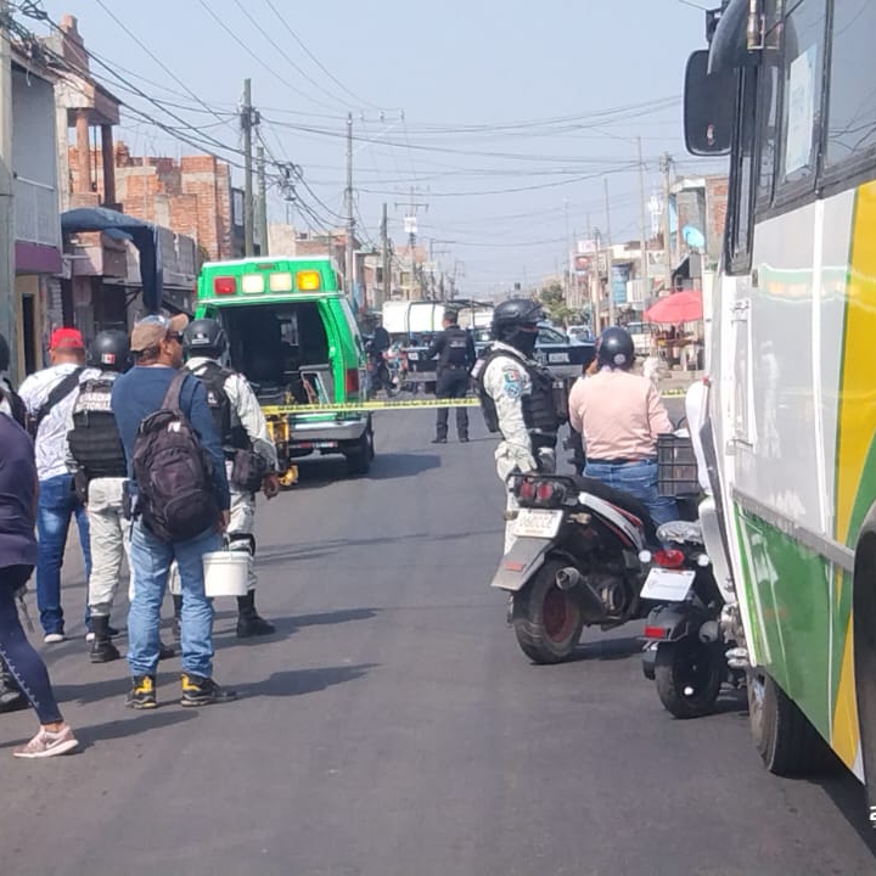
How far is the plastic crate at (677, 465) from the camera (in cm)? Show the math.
Edges: (673, 433), (682, 497)
Actual size ≈ 30.3 cm
Size in pixels = √((682 − 673)² + (497 − 433)²) = 65 px
Focal length ≈ 1900 px
Depth = focal length × actual size / size in pixels = 1900 × 30.3 / 65 = 885.7 cm
